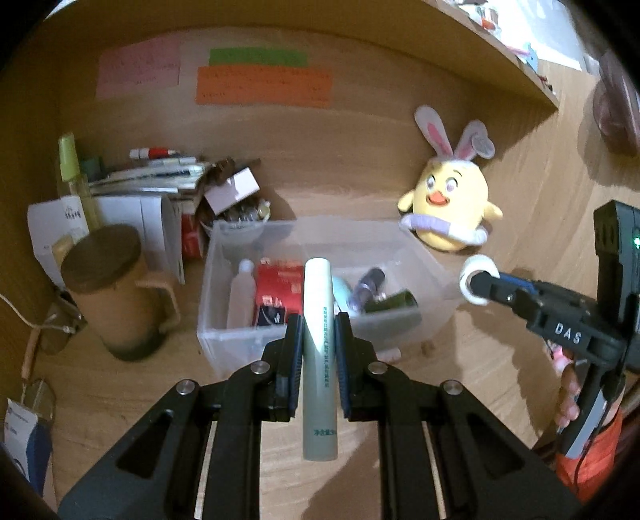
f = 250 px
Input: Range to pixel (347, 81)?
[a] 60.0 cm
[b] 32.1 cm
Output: b
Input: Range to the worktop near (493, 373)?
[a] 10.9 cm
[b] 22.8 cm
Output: b
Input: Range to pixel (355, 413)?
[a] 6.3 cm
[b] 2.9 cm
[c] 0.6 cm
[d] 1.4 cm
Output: a
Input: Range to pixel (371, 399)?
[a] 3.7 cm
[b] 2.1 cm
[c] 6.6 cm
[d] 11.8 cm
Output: c
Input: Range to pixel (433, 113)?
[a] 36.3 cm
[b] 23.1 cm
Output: a
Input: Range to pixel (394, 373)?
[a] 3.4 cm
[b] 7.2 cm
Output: b
